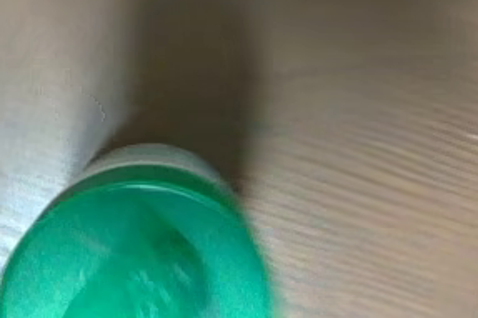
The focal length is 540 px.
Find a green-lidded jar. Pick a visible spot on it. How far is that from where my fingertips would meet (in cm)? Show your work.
Where the fingertips would meet: pixel (218, 292), depth ≈ 9.5 cm
Green-lidded jar: pixel (137, 293), depth ≈ 12.7 cm
Forward = object depth - fingertip depth = 12.7 - 9.5 = 3.2 cm
Right of the fingertips ≈ -1.9 cm
Down from the fingertips ≈ 1.2 cm
Distance = √(forward² + right² + down²) = √(3.2² + (-1.9)² + 1.2²) = 3.9 cm
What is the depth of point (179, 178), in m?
0.13
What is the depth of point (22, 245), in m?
0.13
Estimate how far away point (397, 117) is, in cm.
22.5
